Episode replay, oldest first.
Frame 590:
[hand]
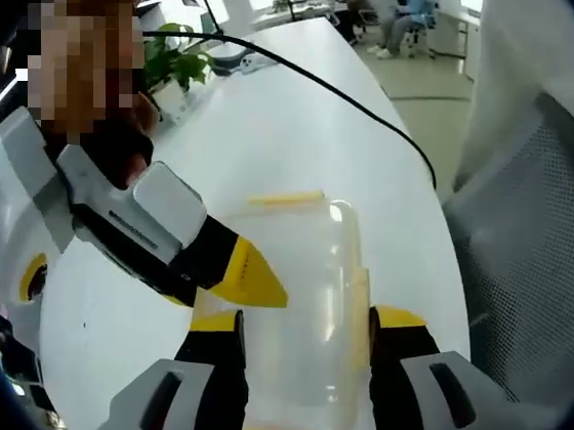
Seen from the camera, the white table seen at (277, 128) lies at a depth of 340 millimetres.
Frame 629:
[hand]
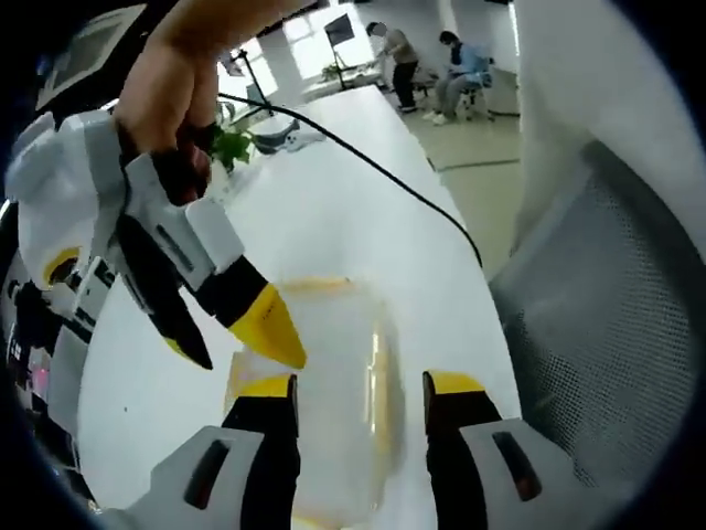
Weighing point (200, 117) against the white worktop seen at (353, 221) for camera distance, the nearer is point (200, 117).
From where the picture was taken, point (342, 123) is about 693 millimetres away.
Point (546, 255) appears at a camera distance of 153 millimetres.
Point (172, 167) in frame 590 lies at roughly 378 millimetres from the camera.
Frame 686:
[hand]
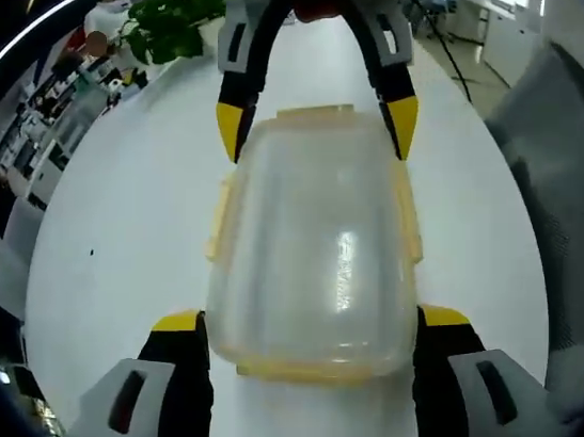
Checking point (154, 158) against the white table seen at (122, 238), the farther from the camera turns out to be point (154, 158).
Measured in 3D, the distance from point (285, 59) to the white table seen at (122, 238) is 428 millimetres.
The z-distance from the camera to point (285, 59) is 372 millimetres.
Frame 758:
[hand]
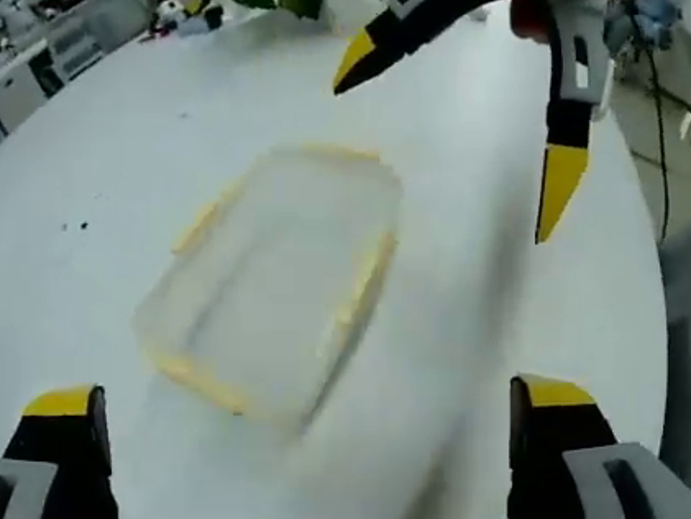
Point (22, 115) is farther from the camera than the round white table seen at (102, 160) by 1104 millimetres.
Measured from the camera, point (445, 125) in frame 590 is 1243 millimetres away.
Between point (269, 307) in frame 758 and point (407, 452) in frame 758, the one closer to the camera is point (407, 452) in frame 758.
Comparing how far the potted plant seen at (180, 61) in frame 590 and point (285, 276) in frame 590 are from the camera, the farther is the potted plant seen at (180, 61) in frame 590.
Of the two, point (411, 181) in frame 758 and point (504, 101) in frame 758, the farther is point (504, 101) in frame 758.
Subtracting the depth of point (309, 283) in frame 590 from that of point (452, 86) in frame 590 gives 1290 millimetres.
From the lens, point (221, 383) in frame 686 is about 149 millimetres away.
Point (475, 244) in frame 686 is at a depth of 152 millimetres.
